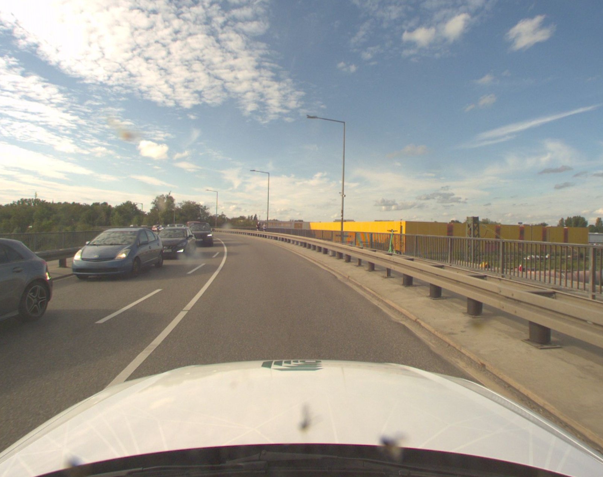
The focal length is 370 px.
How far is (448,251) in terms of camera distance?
11.8m

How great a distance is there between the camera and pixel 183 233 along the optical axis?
61.2 feet

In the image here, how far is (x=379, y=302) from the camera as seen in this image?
6.94m

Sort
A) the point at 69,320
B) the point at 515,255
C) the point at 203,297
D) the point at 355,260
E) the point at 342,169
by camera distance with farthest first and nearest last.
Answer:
the point at 342,169 → the point at 355,260 → the point at 515,255 → the point at 203,297 → the point at 69,320

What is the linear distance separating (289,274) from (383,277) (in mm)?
2940

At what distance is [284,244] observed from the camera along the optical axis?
85.0 feet

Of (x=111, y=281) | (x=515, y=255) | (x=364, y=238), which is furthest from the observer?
(x=364, y=238)

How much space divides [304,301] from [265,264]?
21.8ft

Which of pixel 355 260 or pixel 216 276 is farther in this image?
pixel 355 260

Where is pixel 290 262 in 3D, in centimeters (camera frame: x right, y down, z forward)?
(-48, 92, 1470)

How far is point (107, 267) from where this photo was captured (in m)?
10.1

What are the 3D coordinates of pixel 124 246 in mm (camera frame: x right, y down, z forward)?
(-5340, 230, 10767)

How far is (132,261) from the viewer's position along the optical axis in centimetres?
1057

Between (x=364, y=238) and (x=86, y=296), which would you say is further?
(x=364, y=238)

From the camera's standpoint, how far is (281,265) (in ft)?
43.8

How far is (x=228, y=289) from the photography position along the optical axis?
8.51 metres

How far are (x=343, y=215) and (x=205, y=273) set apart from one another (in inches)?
600

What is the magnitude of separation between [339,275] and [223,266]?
487 cm

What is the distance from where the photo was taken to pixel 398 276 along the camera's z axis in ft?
31.3

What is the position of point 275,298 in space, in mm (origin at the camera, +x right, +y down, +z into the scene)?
(-537, 1185, 7434)

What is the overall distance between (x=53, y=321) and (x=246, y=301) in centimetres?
322

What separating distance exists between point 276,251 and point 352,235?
16.0 ft

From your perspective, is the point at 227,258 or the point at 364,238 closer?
the point at 227,258
